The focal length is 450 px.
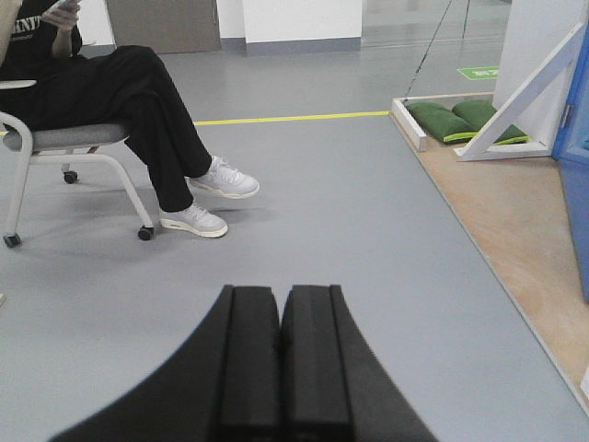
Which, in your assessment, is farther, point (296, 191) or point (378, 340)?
point (296, 191)

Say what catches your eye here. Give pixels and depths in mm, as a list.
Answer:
- wheeled chair (54, 157): 1501 mm

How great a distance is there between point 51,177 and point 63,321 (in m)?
1.040

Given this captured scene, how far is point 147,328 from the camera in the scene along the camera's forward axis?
1.315 meters

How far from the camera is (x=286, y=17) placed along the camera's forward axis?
375.0 centimetres

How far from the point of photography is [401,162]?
209.3cm

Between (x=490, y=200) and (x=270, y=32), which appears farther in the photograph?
(x=270, y=32)

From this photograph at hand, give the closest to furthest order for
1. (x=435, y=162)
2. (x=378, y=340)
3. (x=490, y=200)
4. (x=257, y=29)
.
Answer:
(x=378, y=340)
(x=490, y=200)
(x=435, y=162)
(x=257, y=29)

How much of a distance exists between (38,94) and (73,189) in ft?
2.328

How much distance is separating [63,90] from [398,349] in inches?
49.04

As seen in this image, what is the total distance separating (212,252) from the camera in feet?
5.264

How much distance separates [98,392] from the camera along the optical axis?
114.1 cm

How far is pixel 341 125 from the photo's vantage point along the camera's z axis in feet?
8.242

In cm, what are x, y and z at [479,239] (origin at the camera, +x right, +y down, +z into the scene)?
(67.5, 13.6, 156.6)

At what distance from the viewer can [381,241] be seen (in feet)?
5.256

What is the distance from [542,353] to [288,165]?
1.292 m

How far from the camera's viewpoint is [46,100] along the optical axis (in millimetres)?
1436

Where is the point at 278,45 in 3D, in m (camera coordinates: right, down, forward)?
(-0.031, -1.312, 3.868)
